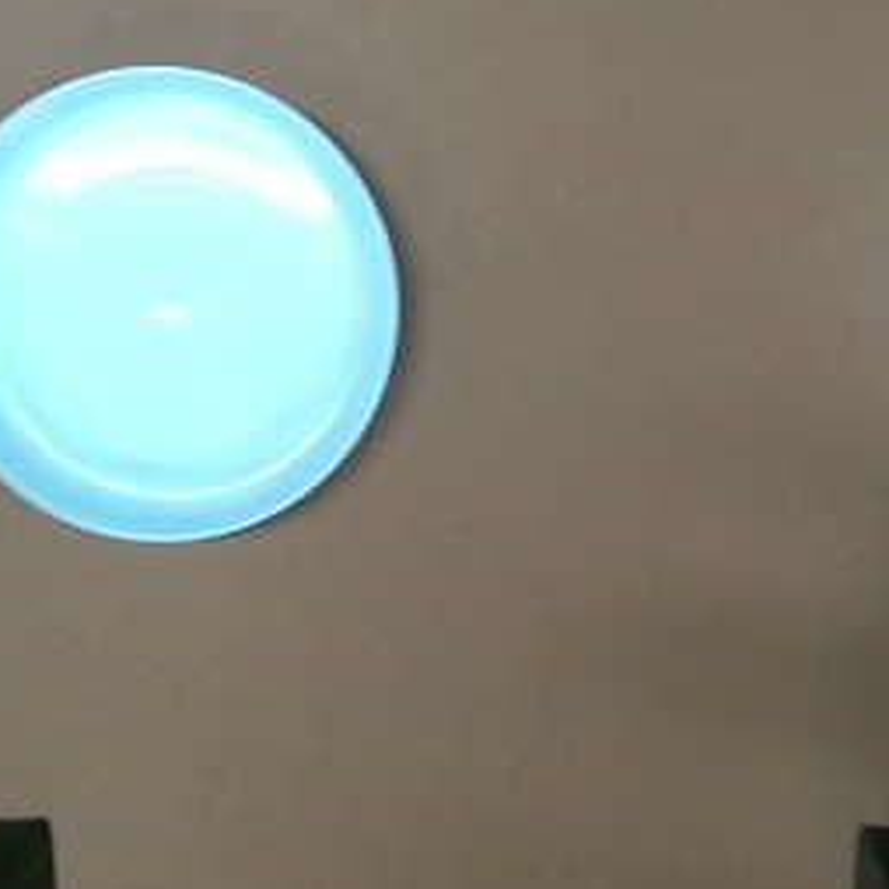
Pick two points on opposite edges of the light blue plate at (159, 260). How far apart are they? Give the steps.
Physical size ~ 18.7 cm
Edges: (159, 68), (159, 540)
Apparent size = 540 - 68 = 472 px
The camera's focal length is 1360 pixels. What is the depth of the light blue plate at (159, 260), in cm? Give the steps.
Depth = focal length * physical size / apparent size = 1360 * 18.7 / 472 = 53.9 cm
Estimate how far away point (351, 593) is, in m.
0.559
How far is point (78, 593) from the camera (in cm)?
55.7
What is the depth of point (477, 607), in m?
0.560
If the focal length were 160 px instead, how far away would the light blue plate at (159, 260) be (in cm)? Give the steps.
Depth = focal length * physical size / apparent size = 160 * 18.7 / 472 = 6.3 cm
